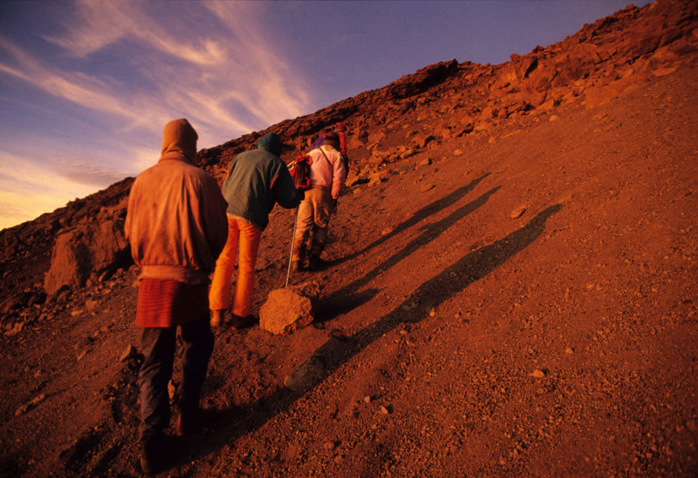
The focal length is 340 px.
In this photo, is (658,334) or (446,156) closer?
(658,334)

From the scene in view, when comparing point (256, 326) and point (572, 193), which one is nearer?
point (256, 326)

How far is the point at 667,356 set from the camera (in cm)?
200

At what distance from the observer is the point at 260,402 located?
2.61 m

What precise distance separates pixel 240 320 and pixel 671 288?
363 centimetres

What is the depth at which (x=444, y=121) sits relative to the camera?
1276 cm

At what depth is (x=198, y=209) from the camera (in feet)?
6.63

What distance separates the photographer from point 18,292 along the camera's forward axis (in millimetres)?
6992

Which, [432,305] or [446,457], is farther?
[432,305]

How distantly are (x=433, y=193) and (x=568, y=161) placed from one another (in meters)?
2.32

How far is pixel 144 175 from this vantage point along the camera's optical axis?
2.07 metres

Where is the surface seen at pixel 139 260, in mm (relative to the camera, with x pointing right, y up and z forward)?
(-1264, -132, 2057)

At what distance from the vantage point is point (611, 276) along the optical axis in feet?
9.39

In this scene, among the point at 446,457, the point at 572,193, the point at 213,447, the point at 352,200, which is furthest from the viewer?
the point at 352,200

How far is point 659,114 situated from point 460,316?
5024 mm

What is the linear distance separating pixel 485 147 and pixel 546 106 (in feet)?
8.63

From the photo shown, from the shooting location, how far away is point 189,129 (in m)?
2.26

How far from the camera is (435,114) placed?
49.4ft

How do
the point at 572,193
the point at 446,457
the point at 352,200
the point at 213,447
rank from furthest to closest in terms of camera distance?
the point at 352,200 > the point at 572,193 > the point at 213,447 > the point at 446,457

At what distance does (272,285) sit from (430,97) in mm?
17310

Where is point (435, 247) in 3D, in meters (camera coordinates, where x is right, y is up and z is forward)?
(1.18, -0.12, 4.67)

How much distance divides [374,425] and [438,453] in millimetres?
445

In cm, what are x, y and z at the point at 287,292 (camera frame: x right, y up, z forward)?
(-63, -55, 347)
